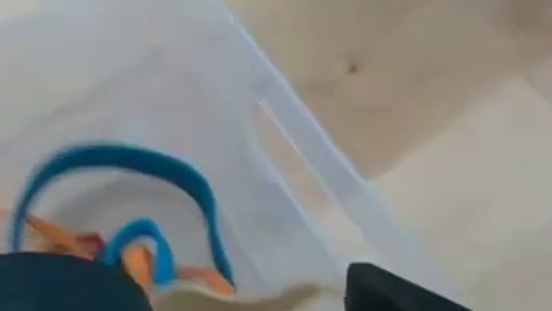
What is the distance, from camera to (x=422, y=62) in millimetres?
246

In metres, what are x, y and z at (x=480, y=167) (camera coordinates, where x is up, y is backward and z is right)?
(-0.005, -0.225, 0.074)

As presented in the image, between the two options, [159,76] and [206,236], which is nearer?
[206,236]

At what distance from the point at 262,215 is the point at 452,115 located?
86mm

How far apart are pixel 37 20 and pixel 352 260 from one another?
0.167 m

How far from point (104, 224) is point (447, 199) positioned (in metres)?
0.124

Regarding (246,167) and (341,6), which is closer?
(246,167)

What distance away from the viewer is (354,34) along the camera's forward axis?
25.0 centimetres

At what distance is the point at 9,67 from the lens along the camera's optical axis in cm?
22.7

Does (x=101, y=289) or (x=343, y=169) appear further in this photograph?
(x=343, y=169)

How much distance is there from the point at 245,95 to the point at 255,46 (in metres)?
0.025

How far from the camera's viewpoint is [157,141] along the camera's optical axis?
0.217m

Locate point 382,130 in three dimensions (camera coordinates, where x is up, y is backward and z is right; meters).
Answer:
(0.009, -0.228, 0.039)

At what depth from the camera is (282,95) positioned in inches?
9.13

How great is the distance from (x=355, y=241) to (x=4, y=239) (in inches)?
4.92

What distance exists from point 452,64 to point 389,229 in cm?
7.9

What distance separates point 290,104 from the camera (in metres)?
0.230

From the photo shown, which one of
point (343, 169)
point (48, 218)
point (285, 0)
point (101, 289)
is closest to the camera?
point (101, 289)

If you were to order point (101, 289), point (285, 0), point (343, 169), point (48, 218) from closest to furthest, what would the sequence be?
point (101, 289) → point (48, 218) → point (343, 169) → point (285, 0)

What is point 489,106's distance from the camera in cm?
23.8

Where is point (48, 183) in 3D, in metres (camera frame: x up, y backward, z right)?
(-0.010, -0.201, -0.084)

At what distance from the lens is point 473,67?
247mm

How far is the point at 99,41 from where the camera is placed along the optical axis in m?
0.237
